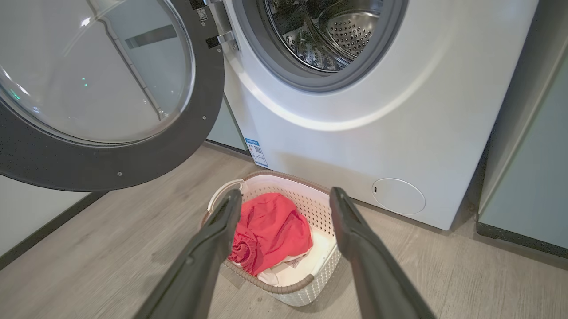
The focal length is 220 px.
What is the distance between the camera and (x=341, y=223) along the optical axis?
0.086 m

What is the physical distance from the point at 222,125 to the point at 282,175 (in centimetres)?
36.1

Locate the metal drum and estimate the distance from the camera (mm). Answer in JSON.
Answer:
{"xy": [337, 31], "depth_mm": 543}

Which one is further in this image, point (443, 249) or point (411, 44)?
point (443, 249)

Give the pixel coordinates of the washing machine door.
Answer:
[111,168]

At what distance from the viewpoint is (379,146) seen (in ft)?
1.374

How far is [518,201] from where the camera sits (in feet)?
1.078

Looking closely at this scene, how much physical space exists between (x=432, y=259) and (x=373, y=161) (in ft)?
0.771

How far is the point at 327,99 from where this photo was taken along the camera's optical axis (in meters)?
0.444

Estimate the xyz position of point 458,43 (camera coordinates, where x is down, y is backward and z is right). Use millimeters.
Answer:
(-140, -252, 210)

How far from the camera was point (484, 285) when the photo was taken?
38.6 centimetres

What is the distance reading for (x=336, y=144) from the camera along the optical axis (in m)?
0.484

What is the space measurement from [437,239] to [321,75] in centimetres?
43.6

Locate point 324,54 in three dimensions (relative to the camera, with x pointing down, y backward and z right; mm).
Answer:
(-264, -539, 101)

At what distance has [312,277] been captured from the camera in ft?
1.009

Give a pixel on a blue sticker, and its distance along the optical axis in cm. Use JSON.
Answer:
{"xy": [256, 152], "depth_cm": 73.6}

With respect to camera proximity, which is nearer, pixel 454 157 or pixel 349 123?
pixel 454 157

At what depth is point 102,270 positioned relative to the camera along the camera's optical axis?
603 millimetres

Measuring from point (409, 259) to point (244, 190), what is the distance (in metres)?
0.398

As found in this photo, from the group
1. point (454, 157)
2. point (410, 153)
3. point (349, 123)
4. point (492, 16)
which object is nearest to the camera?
point (492, 16)
